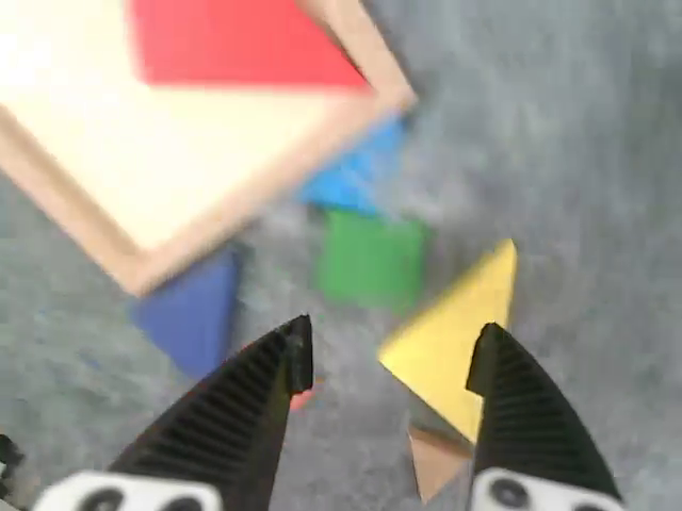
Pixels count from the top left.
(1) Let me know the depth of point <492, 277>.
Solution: I'd say 192 millimetres.
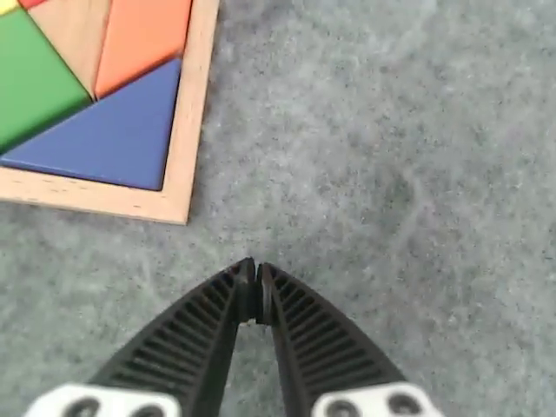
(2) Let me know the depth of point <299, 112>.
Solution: I'd say 156 millimetres.
